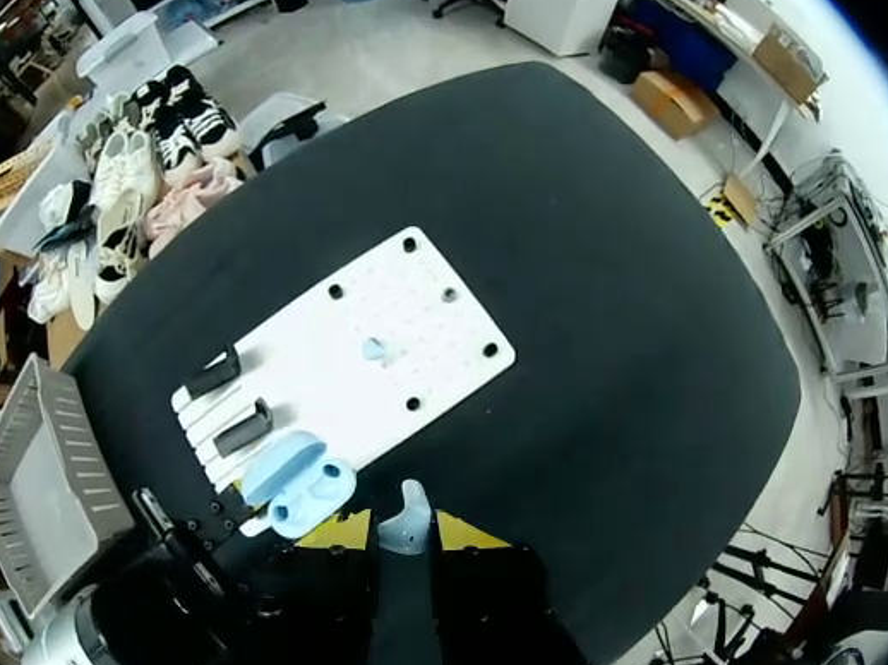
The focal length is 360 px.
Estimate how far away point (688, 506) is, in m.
0.29
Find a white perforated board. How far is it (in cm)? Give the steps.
Location: (403, 299)
Opposite edges: (287, 306), (387, 450)
Span in pixels = √((387 − 287)² + (450 − 306)²) = 175 px
Real span ≈ 15.8 cm
Depth = focal length × real span / span in pixels = 360 × 15.8 / 175 = 32.5 cm
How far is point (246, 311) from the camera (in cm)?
32.6
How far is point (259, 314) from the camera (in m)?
0.33
